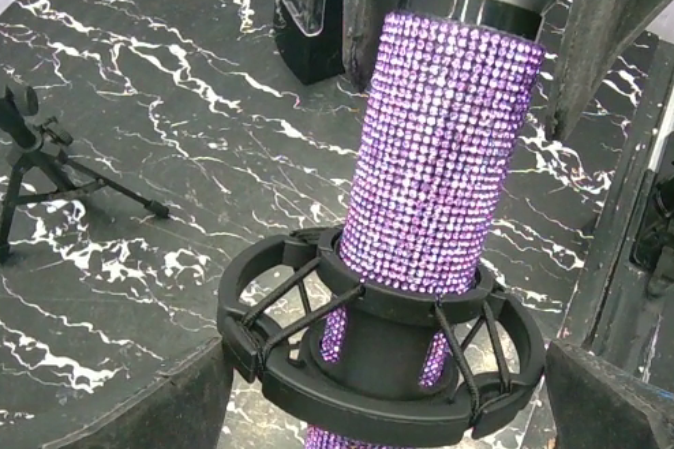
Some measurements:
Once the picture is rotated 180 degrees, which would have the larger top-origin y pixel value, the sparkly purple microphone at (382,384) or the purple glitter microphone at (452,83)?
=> the purple glitter microphone
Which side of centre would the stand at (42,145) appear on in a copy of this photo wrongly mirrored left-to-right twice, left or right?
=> left
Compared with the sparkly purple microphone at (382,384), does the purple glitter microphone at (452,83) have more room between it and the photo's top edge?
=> no
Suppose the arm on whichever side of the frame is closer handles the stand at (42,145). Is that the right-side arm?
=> no
